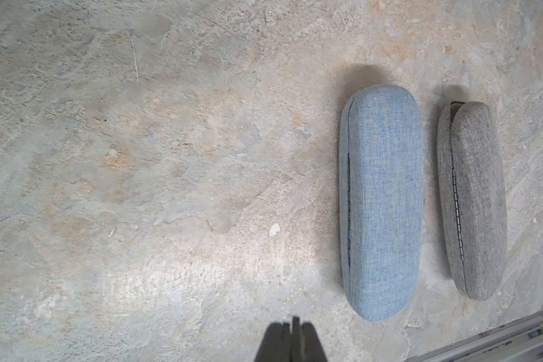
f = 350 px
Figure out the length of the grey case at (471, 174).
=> ~15.5 cm.
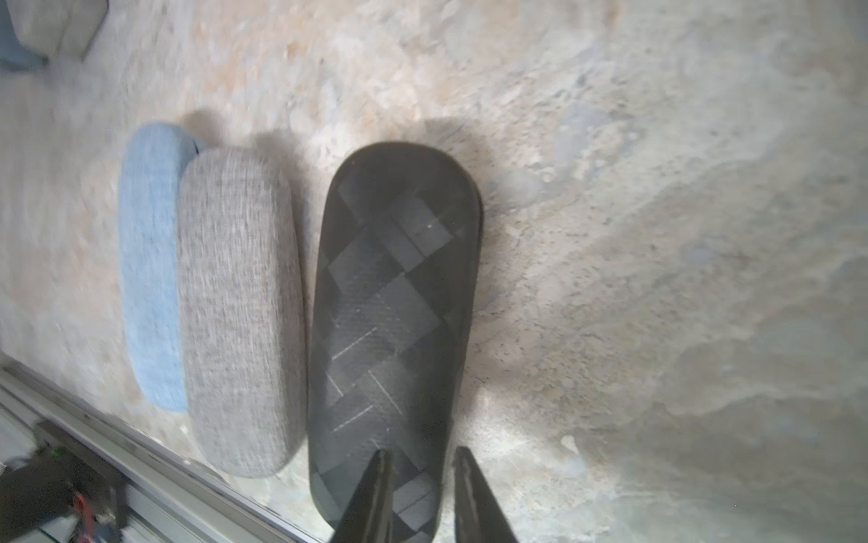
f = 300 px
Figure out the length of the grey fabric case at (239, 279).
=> ~15.6 cm.
